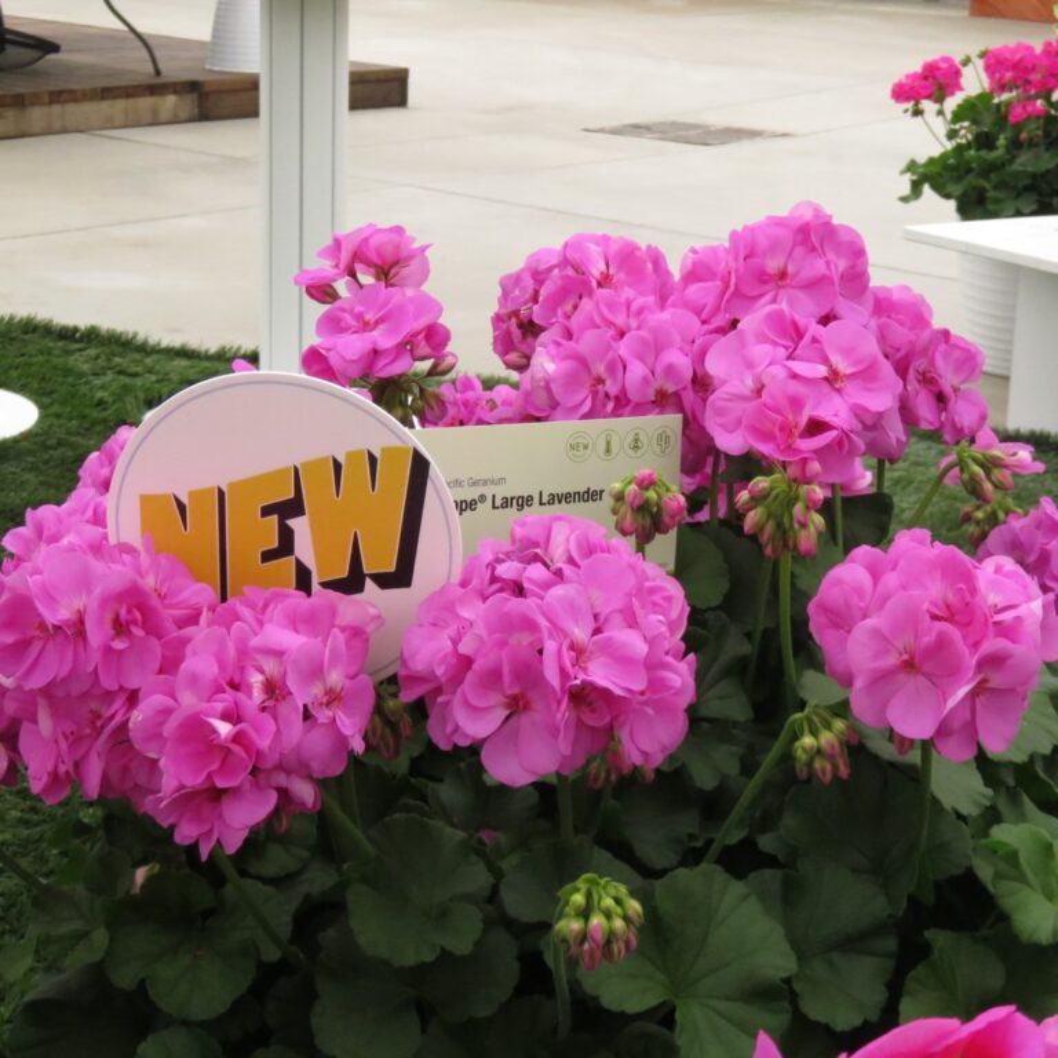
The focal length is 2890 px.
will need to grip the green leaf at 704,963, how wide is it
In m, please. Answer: 0.071 m
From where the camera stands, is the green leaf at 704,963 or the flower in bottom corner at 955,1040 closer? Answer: the flower in bottom corner
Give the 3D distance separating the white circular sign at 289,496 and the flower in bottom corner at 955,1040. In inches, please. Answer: 18.4 in
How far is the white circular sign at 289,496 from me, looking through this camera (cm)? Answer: 122.4 cm
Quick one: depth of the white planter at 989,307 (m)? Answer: 3.846 m
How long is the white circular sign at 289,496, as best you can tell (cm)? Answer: 14.8 cm
